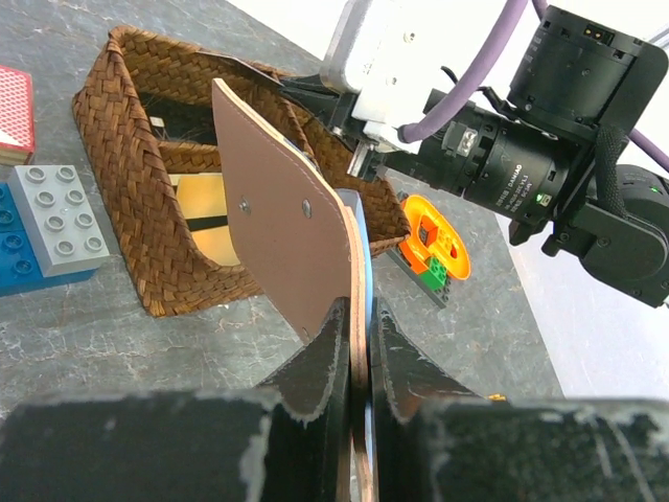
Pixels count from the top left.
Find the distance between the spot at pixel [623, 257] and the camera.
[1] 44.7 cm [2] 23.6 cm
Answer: [2] 23.6 cm
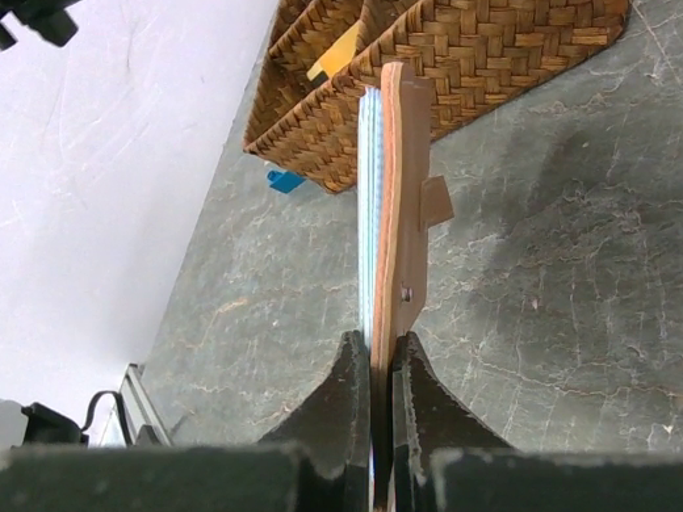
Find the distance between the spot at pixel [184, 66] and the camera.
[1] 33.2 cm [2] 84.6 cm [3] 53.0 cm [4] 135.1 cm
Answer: [2] 84.6 cm
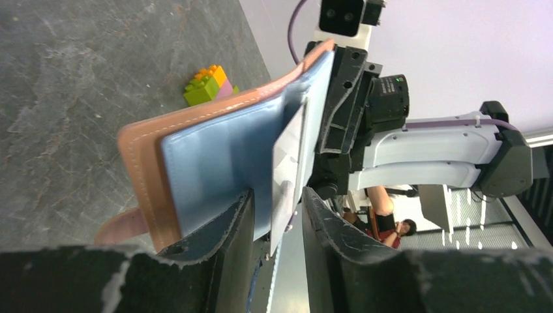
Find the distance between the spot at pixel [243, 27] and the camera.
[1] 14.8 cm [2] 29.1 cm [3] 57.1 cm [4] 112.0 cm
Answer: [3] 57.1 cm
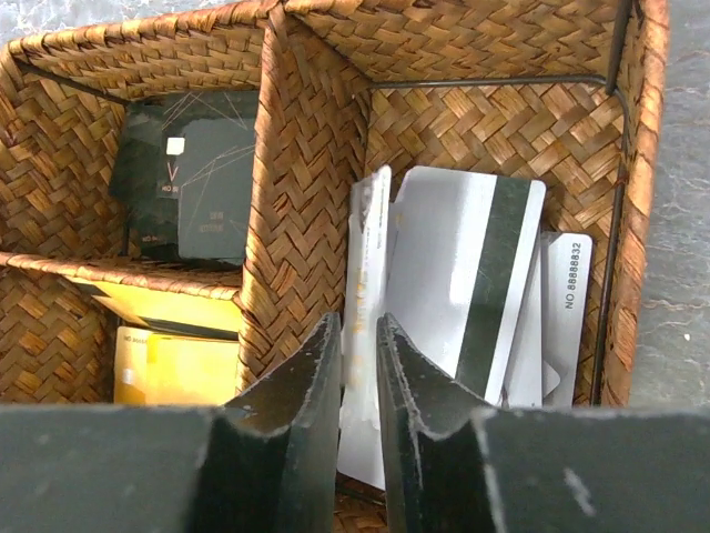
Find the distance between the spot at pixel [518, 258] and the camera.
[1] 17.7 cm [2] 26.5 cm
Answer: [1] 17.7 cm
